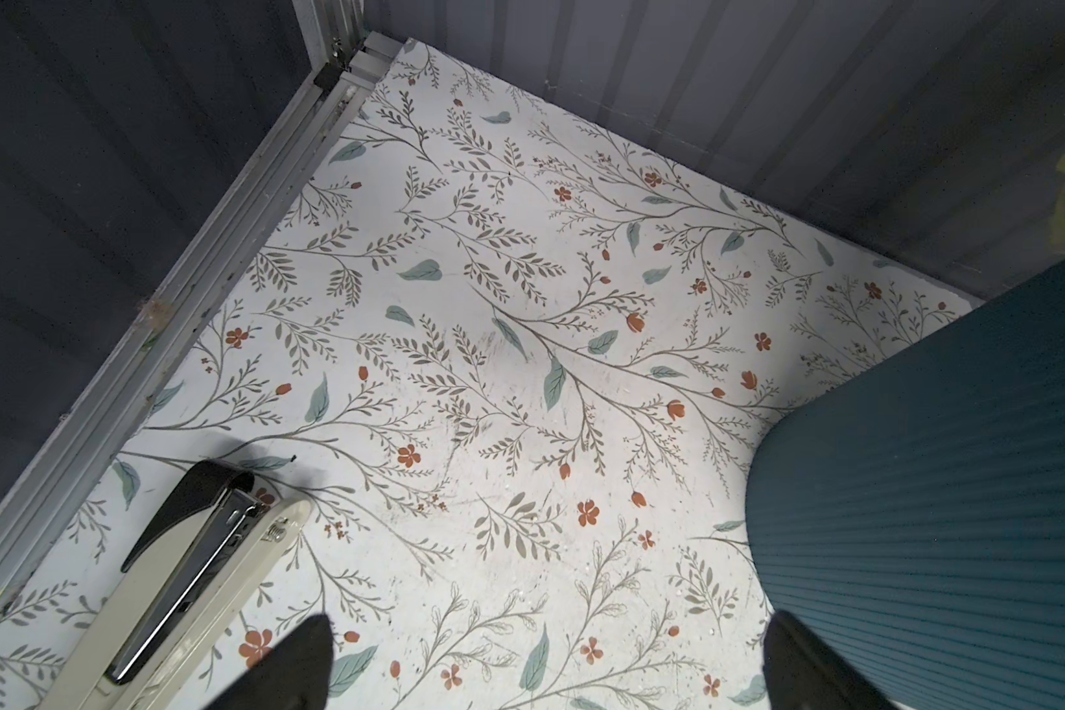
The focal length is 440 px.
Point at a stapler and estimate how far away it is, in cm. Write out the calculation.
Location: (215, 539)
Opposite edges: (107, 601), (195, 667)
Span in the image = sqrt((195 - 107)**2 + (667 - 601)**2) = 110 px
Physical span ~ 5.4 cm
Distance = focal length * physical span / span in the image = 440 * 5.4 / 110 = 21.6 cm
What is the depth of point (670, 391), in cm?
34.8
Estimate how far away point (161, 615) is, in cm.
22.1
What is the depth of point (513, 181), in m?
0.382
